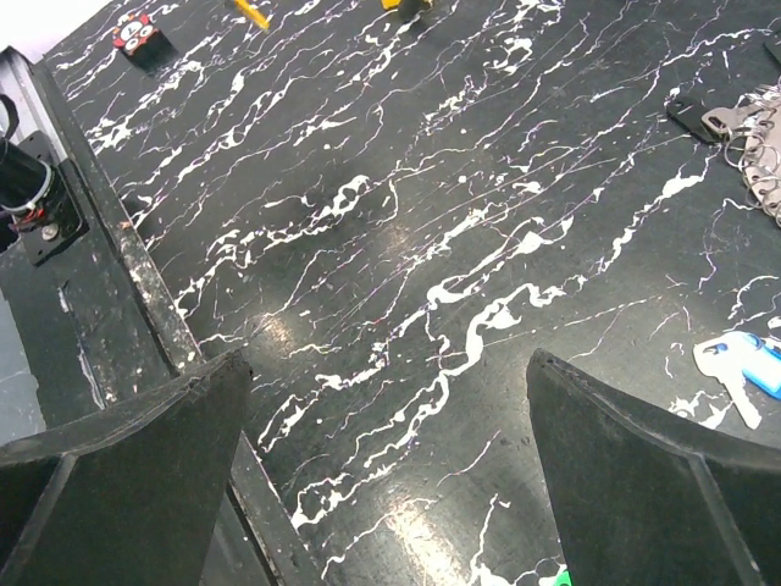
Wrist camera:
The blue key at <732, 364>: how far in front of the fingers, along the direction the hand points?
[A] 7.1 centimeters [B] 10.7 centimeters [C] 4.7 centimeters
A
